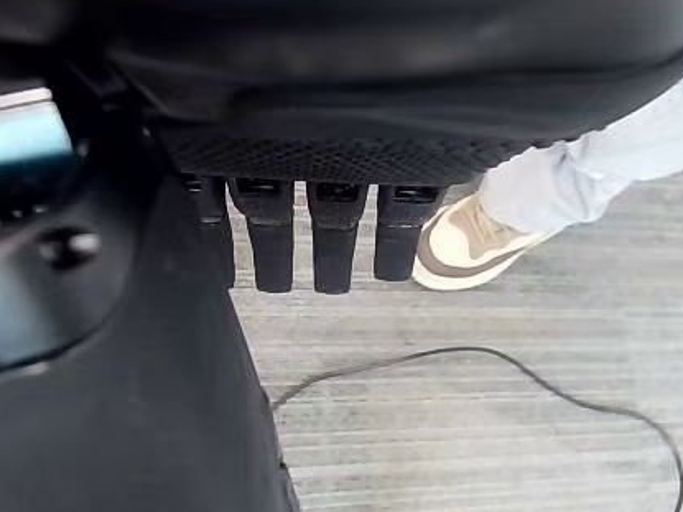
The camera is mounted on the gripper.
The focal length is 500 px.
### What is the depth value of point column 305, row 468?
22.3 inches.

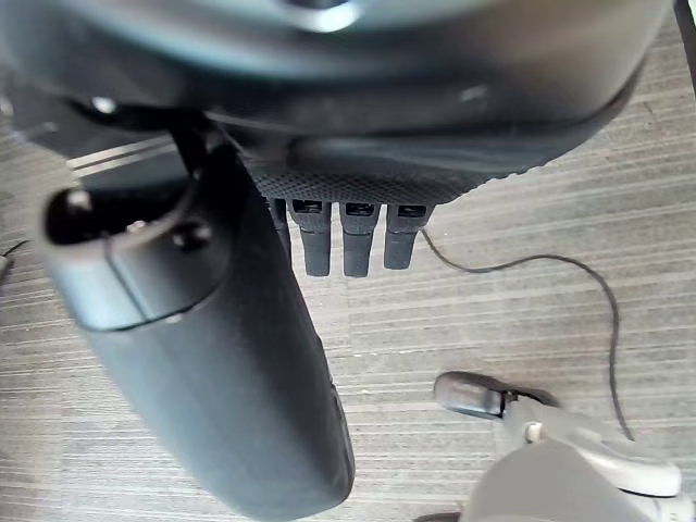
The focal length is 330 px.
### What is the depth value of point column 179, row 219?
1.4 inches.

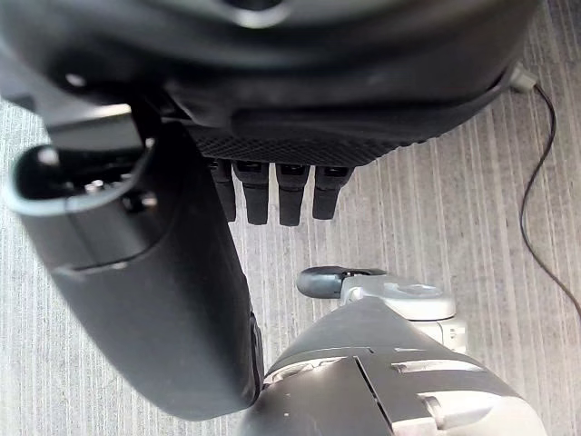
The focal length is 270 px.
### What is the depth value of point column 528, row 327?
20.8 inches.

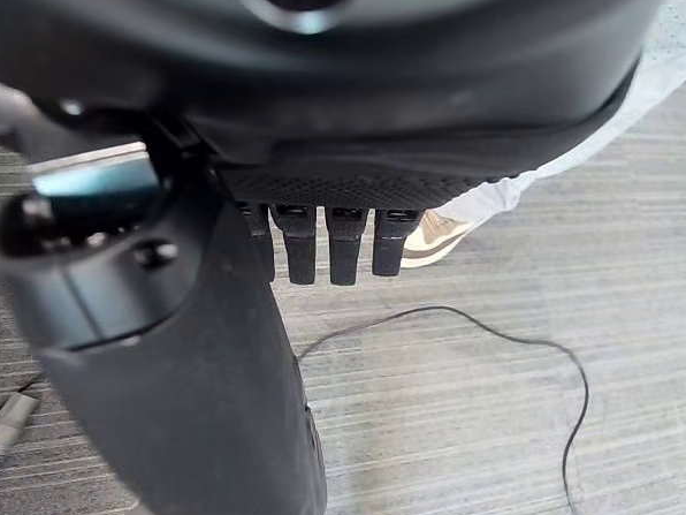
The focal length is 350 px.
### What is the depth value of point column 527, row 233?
27.2 inches.

